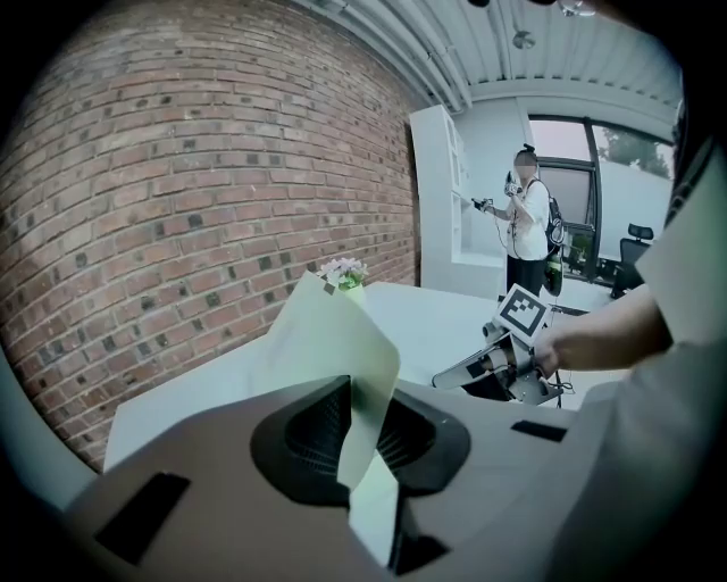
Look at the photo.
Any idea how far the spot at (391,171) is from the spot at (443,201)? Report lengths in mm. Just about 410 millimetres.
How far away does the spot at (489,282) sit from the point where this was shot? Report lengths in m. The spot at (489,282) sits about 0.988 metres away.
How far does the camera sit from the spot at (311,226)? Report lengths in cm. About 63.0 centimetres.
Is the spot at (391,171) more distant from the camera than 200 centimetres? No
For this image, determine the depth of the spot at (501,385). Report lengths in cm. Close to 19.0 centimetres.
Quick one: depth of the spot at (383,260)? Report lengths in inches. About 40.4 inches.
